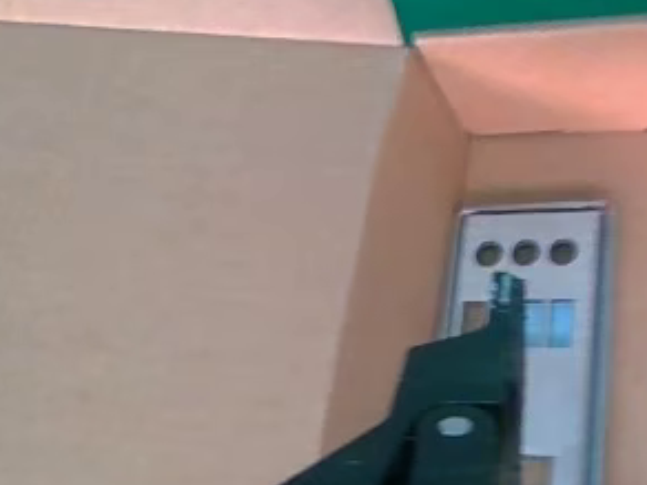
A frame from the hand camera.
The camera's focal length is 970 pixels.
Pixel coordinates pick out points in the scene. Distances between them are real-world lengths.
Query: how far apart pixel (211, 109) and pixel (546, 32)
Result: 87 mm
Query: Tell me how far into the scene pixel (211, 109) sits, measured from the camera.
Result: 257 mm
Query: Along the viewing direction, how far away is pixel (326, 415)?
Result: 215 mm
